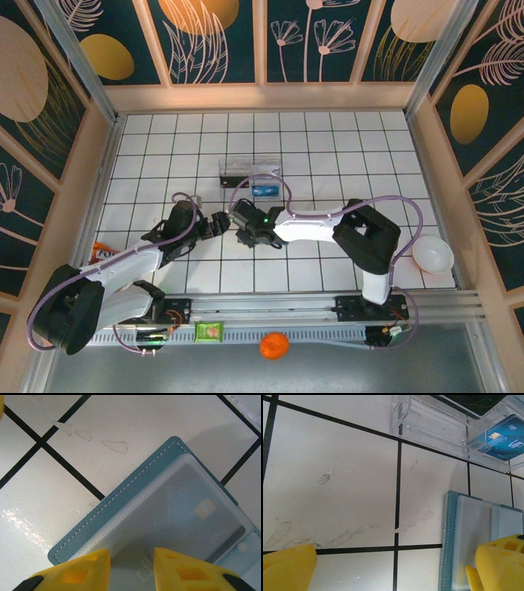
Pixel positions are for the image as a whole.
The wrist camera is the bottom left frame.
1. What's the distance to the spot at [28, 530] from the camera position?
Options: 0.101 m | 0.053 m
0.101 m
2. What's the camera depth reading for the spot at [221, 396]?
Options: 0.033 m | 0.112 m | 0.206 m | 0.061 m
0.112 m
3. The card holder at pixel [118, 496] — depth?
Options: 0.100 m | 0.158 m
0.100 m
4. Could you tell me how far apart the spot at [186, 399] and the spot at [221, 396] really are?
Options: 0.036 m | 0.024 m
0.024 m
